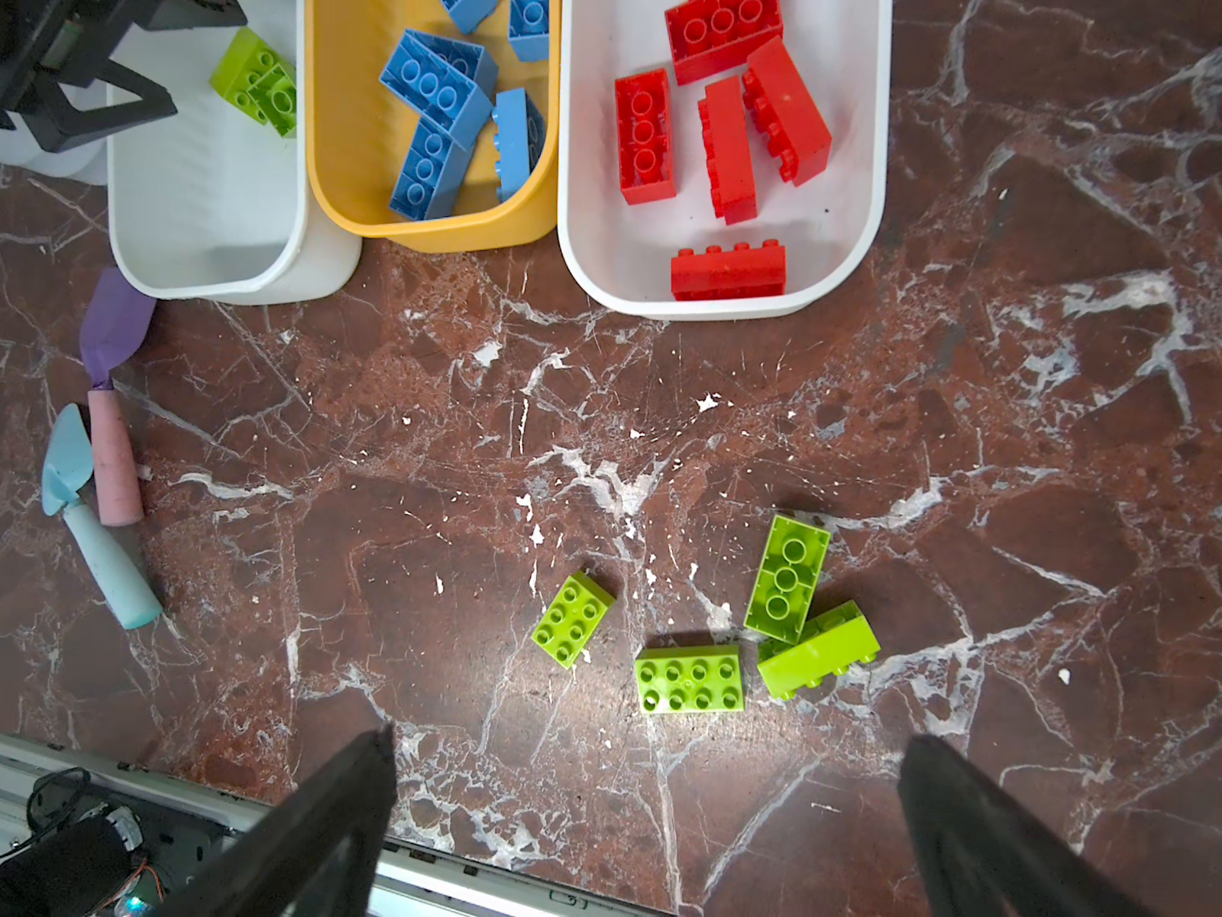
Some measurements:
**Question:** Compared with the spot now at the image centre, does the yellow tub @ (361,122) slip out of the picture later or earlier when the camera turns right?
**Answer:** earlier

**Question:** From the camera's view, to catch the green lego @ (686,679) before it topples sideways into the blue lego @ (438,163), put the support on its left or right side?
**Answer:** left

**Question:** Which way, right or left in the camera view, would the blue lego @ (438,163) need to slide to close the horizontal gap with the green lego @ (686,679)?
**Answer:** right

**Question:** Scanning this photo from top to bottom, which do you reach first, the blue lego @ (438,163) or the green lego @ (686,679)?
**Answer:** the blue lego

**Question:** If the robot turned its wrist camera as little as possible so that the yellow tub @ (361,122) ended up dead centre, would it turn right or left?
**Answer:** left

